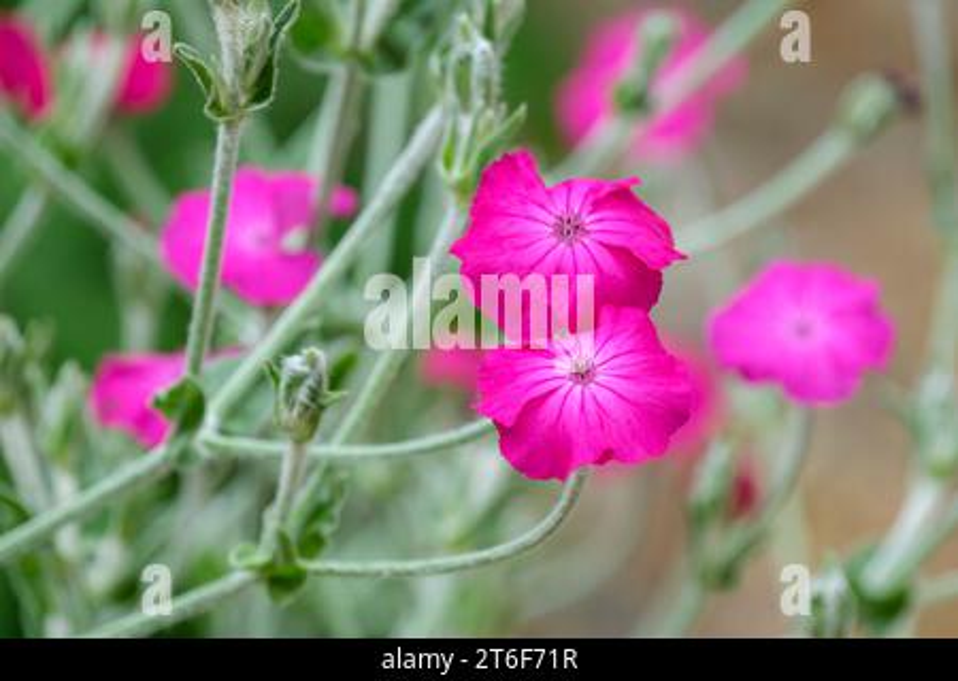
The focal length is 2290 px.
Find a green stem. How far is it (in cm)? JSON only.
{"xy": [352, 569], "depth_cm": 33.5}
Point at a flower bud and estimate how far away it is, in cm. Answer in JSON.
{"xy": [646, 62], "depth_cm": 43.5}
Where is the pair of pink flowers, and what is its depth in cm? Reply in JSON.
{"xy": [580, 364], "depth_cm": 30.9}
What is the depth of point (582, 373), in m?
0.309
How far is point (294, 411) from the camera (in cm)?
32.0
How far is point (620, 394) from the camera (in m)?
0.307
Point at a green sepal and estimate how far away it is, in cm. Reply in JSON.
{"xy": [205, 81], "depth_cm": 31.4}
